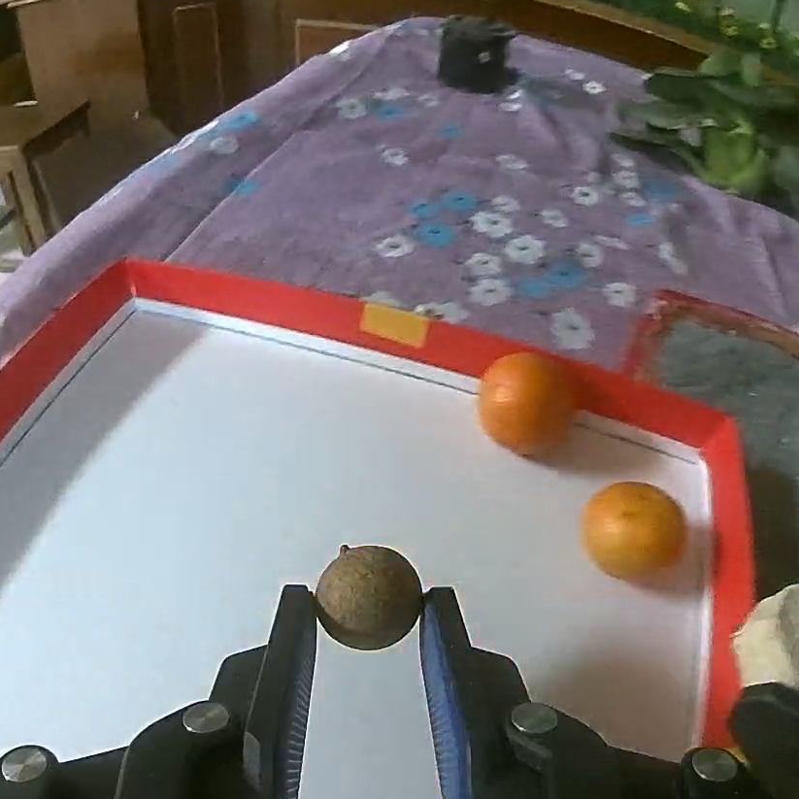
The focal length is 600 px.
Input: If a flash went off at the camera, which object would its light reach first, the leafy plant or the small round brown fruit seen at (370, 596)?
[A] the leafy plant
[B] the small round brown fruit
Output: B
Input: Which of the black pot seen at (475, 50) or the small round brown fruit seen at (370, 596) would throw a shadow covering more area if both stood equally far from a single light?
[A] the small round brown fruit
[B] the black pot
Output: B
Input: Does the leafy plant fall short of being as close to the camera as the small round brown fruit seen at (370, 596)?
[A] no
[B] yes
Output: B
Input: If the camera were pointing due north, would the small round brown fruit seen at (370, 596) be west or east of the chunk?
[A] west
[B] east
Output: A
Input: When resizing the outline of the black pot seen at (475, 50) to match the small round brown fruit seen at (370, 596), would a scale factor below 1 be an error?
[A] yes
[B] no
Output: B
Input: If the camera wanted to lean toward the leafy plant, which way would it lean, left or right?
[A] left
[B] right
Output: B
